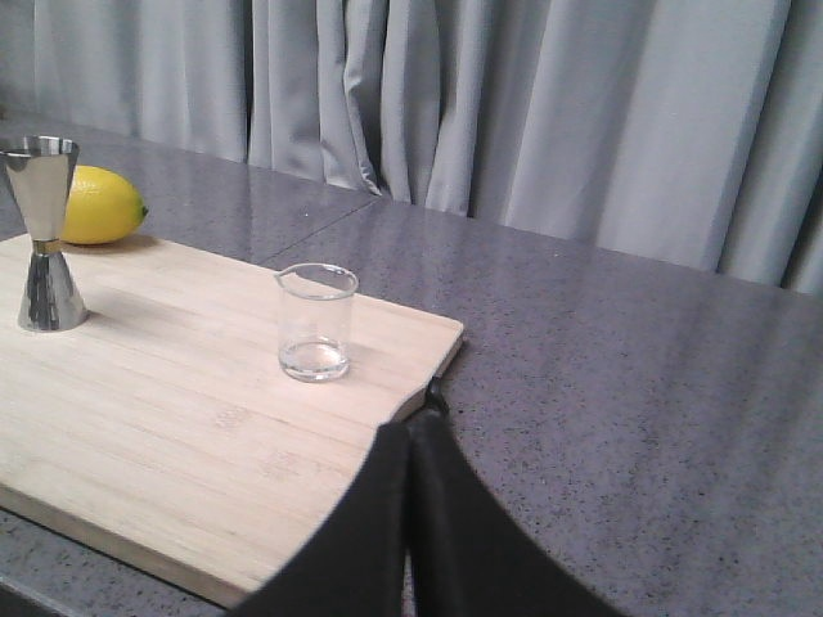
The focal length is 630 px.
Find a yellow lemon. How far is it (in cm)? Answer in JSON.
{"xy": [104, 208], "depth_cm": 49.7}
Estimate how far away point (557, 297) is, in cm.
59.6
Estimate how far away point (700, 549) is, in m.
0.324
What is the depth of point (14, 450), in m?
0.303
